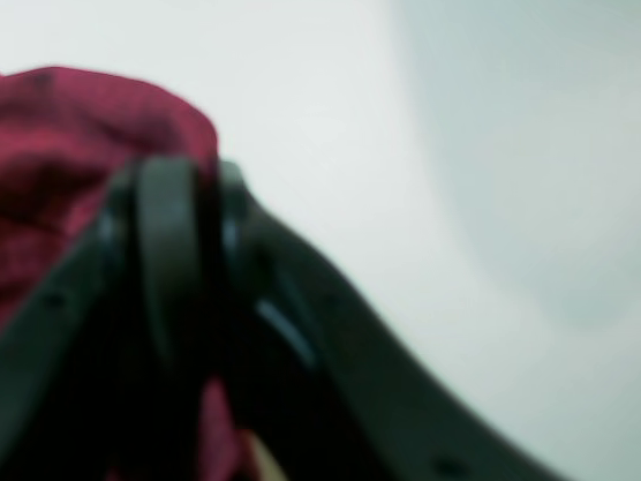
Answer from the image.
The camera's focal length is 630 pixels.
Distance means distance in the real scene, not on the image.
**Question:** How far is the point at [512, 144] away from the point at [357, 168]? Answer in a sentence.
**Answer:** Between the point at [512, 144] and the point at [357, 168], the distance is 0.044 m.

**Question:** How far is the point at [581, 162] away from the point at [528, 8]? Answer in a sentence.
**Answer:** Between the point at [581, 162] and the point at [528, 8], the distance is 0.049 m.

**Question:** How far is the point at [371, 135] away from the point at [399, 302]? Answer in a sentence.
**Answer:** Between the point at [371, 135] and the point at [399, 302], the distance is 0.044 m.

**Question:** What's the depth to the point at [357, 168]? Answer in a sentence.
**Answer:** The distance between the lens and the point at [357, 168] is 0.163 m.

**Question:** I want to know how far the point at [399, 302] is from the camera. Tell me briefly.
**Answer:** The point at [399, 302] is at a depth of 0.155 m.

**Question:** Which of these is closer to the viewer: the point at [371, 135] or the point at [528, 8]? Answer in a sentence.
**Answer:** In the comparison between the point at [371, 135] and the point at [528, 8], the closer to the camera is the point at [371, 135].

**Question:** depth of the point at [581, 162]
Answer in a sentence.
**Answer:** The range from the camera to the point at [581, 162] is 0.183 m.

